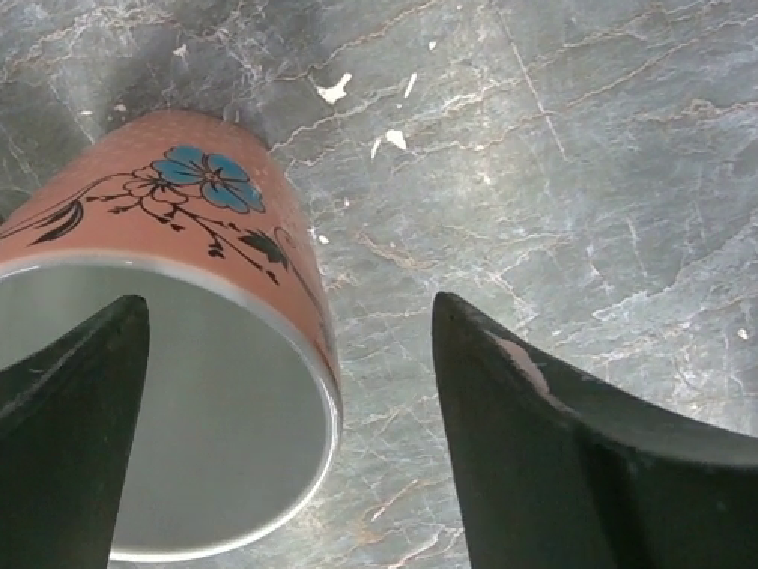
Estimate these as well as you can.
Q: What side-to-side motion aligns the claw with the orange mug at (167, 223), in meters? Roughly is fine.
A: left: 0.02 metres
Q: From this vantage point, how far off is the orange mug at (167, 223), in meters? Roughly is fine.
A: 0.11 metres
